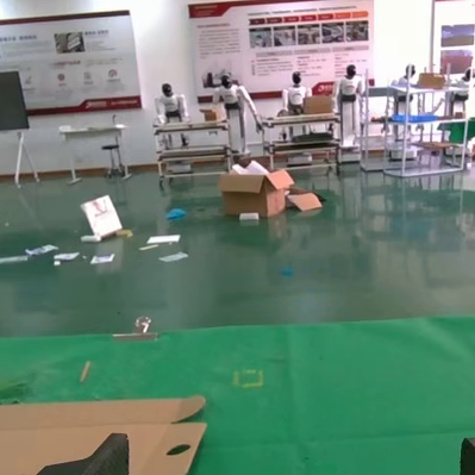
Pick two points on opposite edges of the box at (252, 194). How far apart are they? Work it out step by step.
Real span ≈ 55.9 cm
Edges: (223, 196), (284, 192)
Apparent span = √((284 - 223)² + (196 - 192)²) = 61 px
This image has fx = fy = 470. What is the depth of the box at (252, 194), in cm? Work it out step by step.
Distance = focal length × real span / apparent span = 470 × 55.9 / 61 = 430.7 cm
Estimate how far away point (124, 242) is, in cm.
405.8
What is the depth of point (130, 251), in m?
3.806
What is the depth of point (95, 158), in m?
6.855
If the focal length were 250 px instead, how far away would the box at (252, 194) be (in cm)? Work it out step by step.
Distance = focal length × real span / apparent span = 250 × 55.9 / 61 = 229.1 cm
